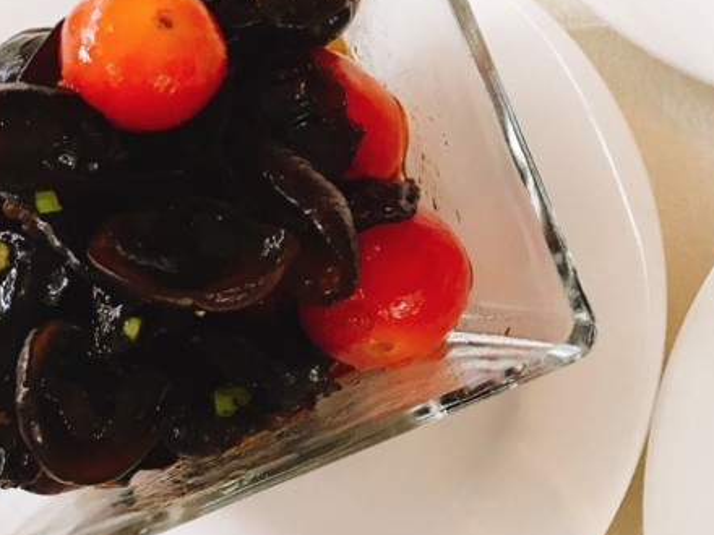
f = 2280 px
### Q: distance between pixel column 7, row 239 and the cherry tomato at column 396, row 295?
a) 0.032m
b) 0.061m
b

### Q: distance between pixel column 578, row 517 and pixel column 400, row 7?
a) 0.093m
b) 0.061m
a

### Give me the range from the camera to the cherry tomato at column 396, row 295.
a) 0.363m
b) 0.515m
a

